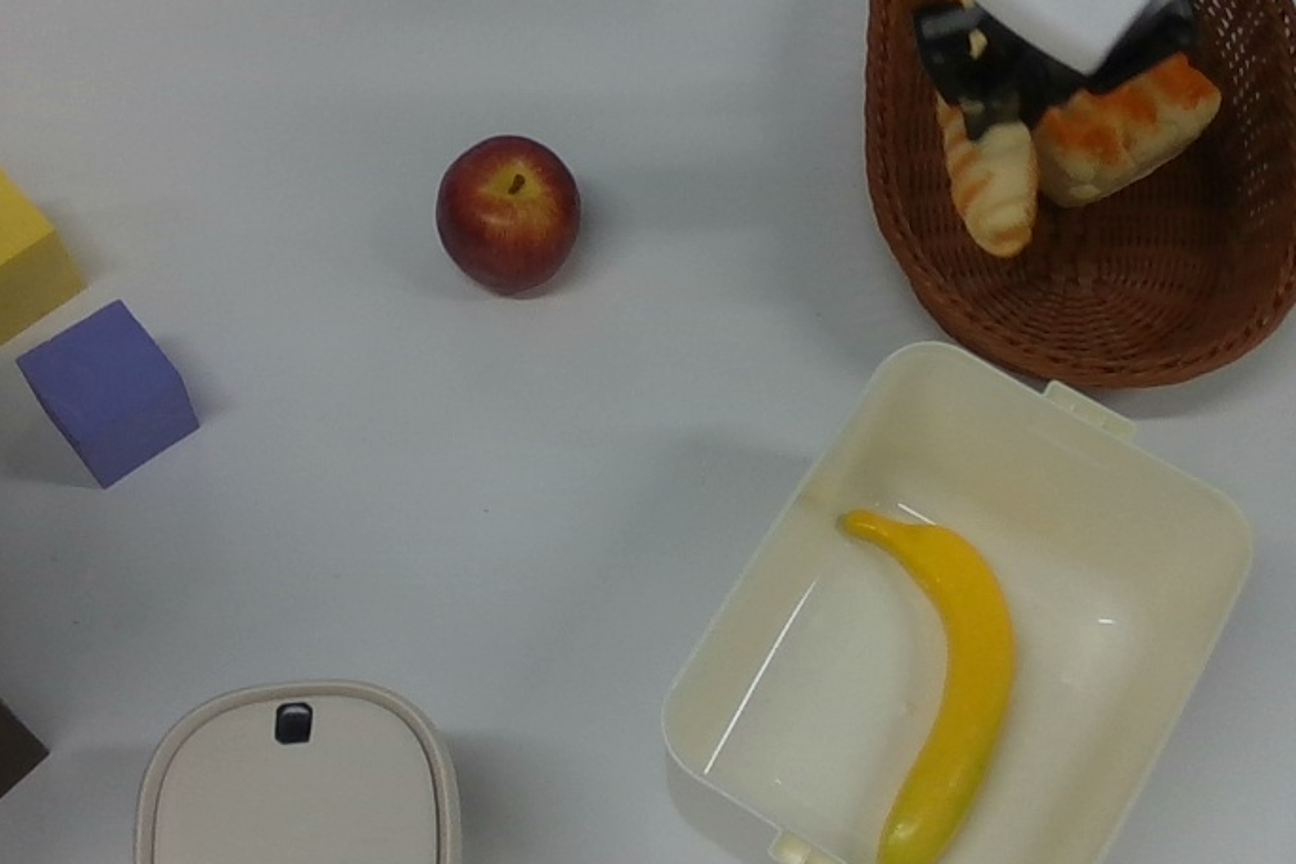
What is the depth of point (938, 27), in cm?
76.0
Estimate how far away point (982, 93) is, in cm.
80.8
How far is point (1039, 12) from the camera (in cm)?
63.9
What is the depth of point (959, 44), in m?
0.768
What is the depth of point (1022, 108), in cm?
85.4
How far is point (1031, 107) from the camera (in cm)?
84.3
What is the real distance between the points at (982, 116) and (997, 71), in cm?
4.3
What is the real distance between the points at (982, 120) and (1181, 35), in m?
0.102
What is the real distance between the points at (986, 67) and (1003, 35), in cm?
5.6
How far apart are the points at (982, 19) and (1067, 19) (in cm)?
11.6
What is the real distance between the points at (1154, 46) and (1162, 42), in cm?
0.5
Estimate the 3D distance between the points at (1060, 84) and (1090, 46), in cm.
17.2
